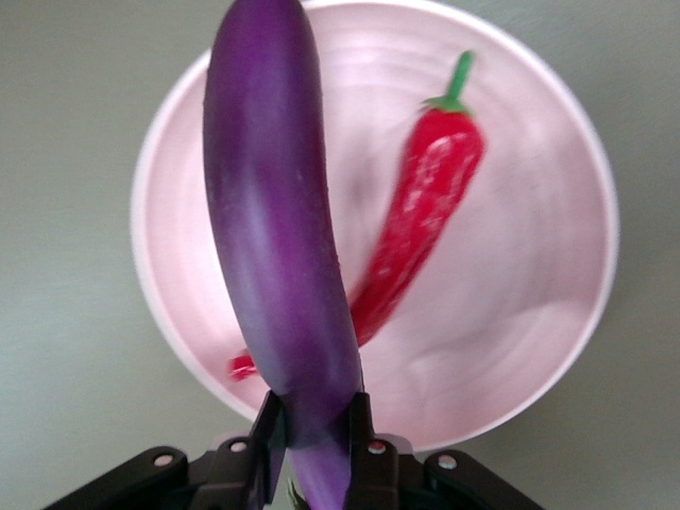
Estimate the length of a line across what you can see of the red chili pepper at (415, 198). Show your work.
Physical span ≈ 2.5 cm
Edges: (395, 189), (451, 215)
Span in pixels = √((451 − 395)² + (215 − 189)²) = 62 px
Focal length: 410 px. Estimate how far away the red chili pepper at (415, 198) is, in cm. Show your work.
Distance = focal length × physical span / span in pixels = 410 × 2.5 / 62 = 16.5 cm
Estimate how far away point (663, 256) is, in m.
0.176
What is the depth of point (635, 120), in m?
0.160
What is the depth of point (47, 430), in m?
0.270
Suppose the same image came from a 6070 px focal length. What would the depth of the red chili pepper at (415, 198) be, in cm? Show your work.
Distance = focal length × physical span / span in pixels = 6070 × 2.5 / 62 = 244.8 cm
